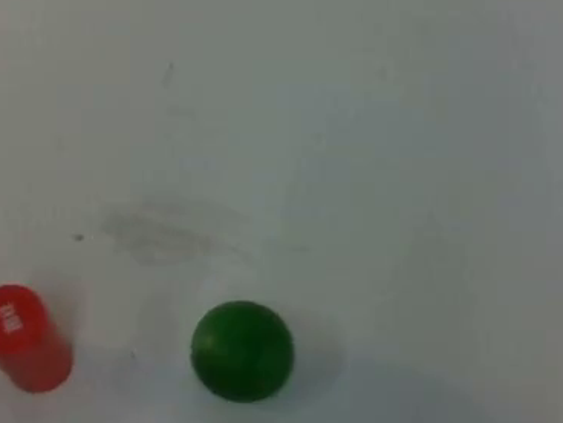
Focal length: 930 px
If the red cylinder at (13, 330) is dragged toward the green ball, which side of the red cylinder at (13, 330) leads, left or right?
right
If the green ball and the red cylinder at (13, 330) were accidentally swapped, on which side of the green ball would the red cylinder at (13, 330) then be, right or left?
right
